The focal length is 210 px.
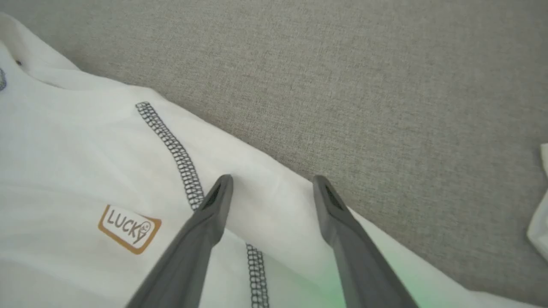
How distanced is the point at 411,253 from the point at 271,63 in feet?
0.453

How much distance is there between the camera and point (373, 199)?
0.372 feet

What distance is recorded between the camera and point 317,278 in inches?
3.92

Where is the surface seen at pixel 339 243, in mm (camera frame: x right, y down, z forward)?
(23, 32, 73)

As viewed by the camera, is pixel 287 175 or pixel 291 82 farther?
pixel 291 82

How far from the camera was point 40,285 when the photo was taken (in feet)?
0.347

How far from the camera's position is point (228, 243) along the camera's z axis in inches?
4.31

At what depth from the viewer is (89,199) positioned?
0.403 feet

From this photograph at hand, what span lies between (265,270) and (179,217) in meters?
0.053

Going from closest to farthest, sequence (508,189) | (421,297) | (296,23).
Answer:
(421,297) → (508,189) → (296,23)

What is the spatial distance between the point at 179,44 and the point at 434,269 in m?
0.212

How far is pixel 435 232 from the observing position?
106mm

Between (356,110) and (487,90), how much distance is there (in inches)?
3.56

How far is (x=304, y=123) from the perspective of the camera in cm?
13.1

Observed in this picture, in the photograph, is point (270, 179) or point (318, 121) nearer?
point (270, 179)

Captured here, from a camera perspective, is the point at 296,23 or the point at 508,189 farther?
the point at 296,23

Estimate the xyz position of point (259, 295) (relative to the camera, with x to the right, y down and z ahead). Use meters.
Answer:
(-0.006, 0.068, 0.099)

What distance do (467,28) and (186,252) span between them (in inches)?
9.27

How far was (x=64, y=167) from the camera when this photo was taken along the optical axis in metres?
0.129

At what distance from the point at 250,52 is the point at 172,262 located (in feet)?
0.463

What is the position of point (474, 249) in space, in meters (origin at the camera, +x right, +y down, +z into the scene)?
(0.103, 0.049, 0.102)

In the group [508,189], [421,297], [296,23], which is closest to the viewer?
[421,297]

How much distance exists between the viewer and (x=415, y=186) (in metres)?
0.114
